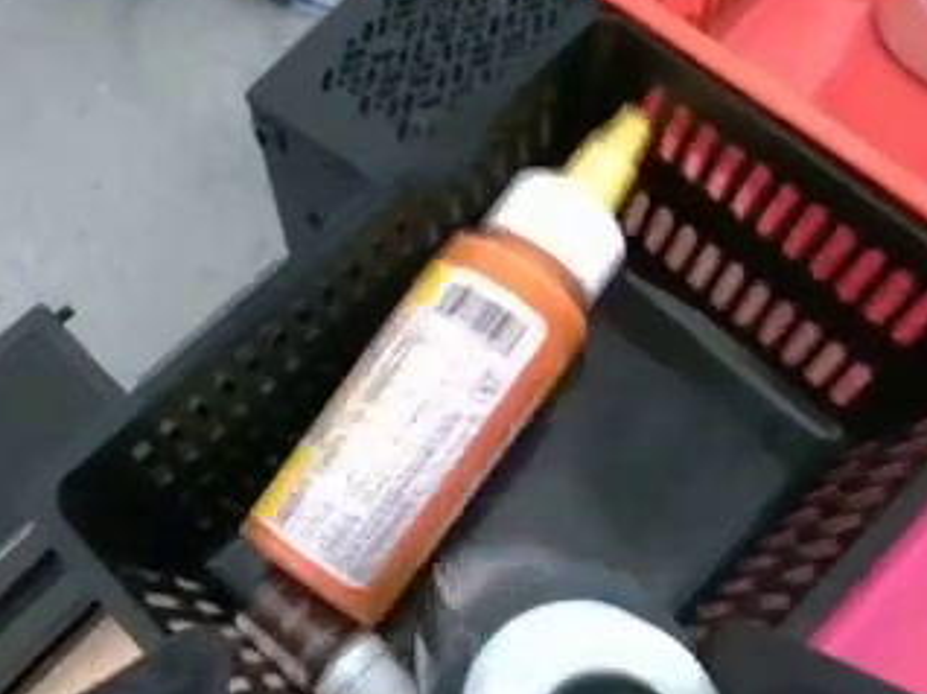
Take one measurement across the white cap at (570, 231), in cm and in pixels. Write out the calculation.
Real size: about 2.7 cm
Edge pixels: (511, 187), (618, 267)
Apparent size = sqrt((618 - 511)^2 + (267 - 187)^2) = 134 px
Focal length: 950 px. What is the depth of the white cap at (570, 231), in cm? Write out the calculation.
Depth = focal length * real size / apparent size = 950 * 2.7 / 134 = 19.1 cm
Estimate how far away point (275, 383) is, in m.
0.188
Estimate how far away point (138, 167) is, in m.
1.217
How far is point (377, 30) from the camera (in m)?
0.575
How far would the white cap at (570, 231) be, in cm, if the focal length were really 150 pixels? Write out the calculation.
Depth = focal length * real size / apparent size = 150 * 2.7 / 134 = 3.0 cm
